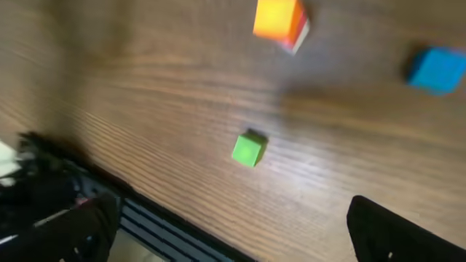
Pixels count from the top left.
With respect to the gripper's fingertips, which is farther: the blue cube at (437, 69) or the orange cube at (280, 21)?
The blue cube
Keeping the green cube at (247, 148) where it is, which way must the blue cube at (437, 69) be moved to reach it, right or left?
Left
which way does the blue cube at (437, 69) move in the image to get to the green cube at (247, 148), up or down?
Down
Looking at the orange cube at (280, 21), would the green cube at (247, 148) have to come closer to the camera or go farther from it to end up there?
Closer
